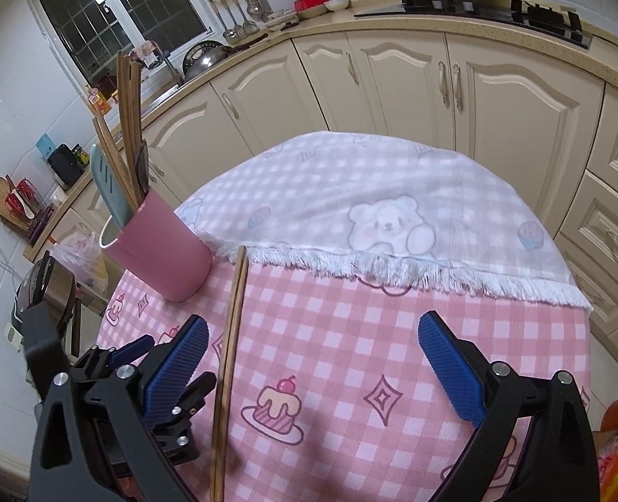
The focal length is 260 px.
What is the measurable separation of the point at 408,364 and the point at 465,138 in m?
0.731

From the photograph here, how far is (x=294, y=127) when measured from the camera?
4.109 ft

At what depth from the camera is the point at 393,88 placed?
0.734 metres

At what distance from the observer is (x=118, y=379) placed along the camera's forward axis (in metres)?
0.059

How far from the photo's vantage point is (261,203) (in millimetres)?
309

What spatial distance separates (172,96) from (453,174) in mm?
1121

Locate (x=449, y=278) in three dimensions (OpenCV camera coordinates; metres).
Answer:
(0.104, 0.021, 0.176)

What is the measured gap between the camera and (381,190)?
24.9 cm

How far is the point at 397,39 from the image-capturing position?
21.41 inches

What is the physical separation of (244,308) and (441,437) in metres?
0.194

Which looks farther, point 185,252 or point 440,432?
point 185,252

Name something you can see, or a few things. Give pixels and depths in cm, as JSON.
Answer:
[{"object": "pale blue-green spatula", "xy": [108, 182], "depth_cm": 15.7}]

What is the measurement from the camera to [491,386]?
2.41 inches

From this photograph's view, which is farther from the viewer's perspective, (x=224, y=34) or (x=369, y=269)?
(x=224, y=34)

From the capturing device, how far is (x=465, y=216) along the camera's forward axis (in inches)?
7.85

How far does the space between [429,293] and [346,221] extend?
0.340 feet

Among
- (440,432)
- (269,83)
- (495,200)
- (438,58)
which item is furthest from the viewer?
(269,83)

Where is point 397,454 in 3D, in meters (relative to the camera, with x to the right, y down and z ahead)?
(0.055, 0.130, 0.124)
